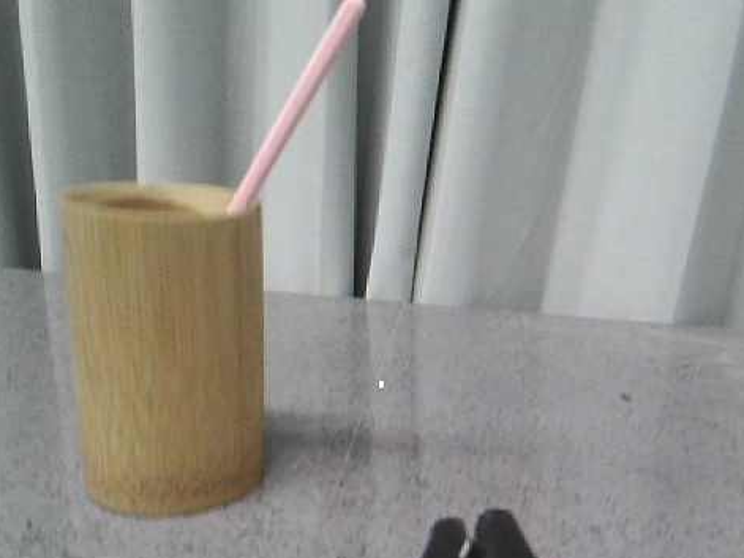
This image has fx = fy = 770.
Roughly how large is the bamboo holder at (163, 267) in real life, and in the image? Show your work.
True size ≈ 15.0 cm
Edges: (161, 186), (169, 514)
Size in pixels = √((169 - 161)² + (514 - 186)²) = 328 px
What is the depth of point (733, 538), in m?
0.353
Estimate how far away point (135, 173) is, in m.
0.693
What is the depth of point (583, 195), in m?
0.685
